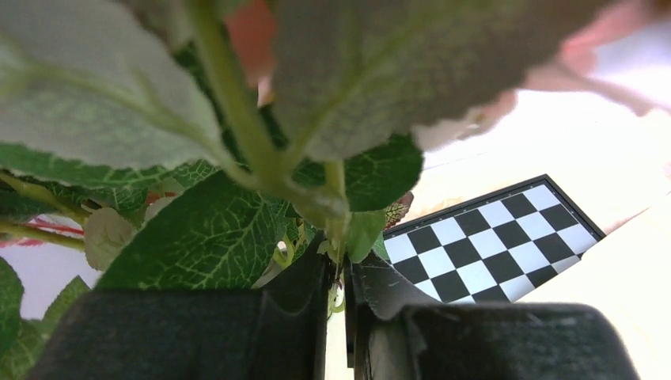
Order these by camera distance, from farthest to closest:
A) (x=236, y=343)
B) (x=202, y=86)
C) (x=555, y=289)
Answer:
(x=555, y=289), (x=202, y=86), (x=236, y=343)

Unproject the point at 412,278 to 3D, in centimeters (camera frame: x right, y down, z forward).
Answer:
(9.0, 11.1, 42.8)

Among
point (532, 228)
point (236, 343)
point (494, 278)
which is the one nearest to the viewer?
point (236, 343)

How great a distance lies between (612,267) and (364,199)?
1.405 ft

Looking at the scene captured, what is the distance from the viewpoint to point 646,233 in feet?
1.404

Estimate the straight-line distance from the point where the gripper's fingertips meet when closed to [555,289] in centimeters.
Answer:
30.6

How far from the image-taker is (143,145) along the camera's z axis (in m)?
0.064

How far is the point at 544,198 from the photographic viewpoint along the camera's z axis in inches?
18.71

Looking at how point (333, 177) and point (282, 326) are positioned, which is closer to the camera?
point (282, 326)

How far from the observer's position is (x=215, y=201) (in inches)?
3.74

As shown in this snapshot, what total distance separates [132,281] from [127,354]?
0.063 m

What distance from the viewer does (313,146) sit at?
2.67 inches

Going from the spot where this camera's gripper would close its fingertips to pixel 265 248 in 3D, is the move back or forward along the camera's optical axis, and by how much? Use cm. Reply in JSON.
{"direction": "back", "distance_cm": 4.5}

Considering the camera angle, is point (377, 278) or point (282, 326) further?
point (377, 278)

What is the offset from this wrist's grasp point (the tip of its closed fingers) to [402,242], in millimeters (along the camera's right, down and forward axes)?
(82, 52, 312)

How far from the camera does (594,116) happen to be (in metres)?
0.565

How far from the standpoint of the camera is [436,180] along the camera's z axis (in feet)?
1.783

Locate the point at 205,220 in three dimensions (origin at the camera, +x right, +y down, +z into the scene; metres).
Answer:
(-0.037, 0.008, 0.094)

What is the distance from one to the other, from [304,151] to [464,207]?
453 millimetres

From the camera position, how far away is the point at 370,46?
0.174 feet

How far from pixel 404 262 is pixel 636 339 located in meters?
0.241

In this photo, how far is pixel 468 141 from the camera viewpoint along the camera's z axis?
55.0cm

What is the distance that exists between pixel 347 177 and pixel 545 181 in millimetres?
499

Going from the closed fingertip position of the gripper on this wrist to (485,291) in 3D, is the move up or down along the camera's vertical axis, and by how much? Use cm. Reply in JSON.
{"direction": "down", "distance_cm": 10.2}

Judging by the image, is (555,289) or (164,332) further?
(555,289)

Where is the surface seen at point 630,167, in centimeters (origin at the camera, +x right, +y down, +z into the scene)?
(43.8, -3.4, 51.2)

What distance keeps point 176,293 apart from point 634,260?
52.3cm
